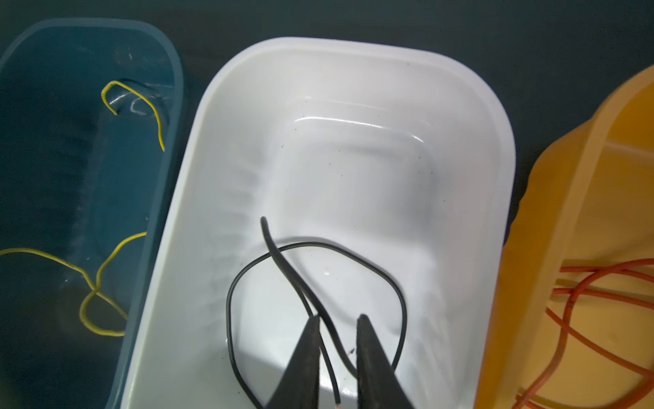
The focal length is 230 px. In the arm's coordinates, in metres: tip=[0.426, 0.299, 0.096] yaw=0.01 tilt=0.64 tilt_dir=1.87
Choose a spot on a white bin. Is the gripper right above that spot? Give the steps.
White bin: at (353, 53)
Spot straight below the gripper: (357, 287)
Gap right in the picture ≈ 0.007 m
Gap up in the picture ≈ 0.123 m
Picture right, in the arm's axes = (cos(yaw), sin(yaw)) = (cos(0.01), sin(0.01)) = (1.000, 0.010)
Picture up, in the arm's axes = (-sin(yaw), cos(yaw)) = (-0.010, 1.000)
Move = gap right * picture right + gap up * picture up = 0.007 * (1.000, 0.010) + 0.123 * (-0.010, 1.000) = (0.006, 0.123) m
New position = tip + move = (0.426, 0.299) + (0.006, 0.123) = (0.432, 0.422) m
Distance to move = sqrt(0.006^2 + 0.123^2) = 0.123 m
Lined up (within 0.02 m)? 0.123 >= 0.02, so no
